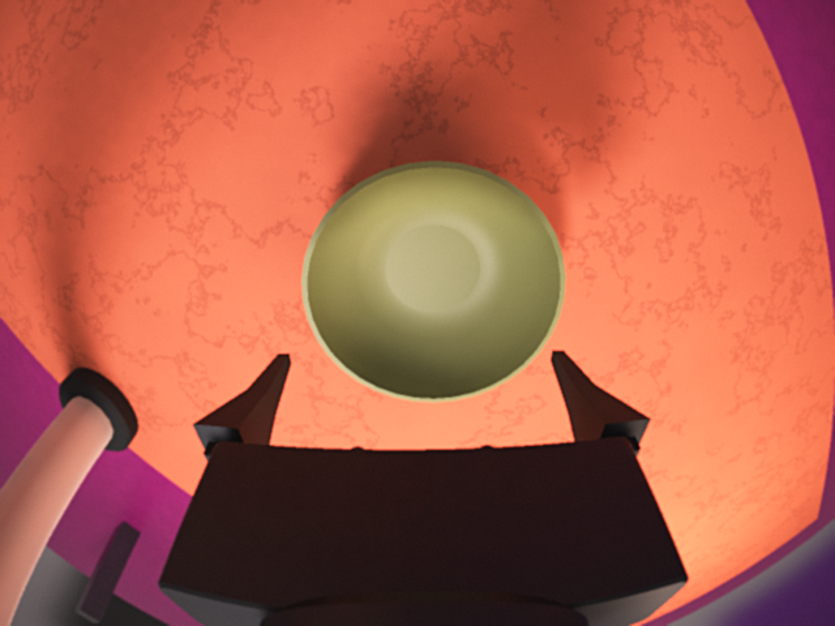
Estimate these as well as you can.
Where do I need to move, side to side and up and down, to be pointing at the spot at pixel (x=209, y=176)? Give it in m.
left 0.126; up 0.059

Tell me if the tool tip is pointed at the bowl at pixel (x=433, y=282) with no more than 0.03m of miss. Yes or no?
yes

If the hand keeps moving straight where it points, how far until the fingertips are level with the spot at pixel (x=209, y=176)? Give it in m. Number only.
0.097

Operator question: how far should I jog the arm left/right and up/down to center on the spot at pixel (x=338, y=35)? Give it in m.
left 0.043; up 0.133

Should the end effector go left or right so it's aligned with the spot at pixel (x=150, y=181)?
left

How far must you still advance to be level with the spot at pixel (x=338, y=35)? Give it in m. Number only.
0.099

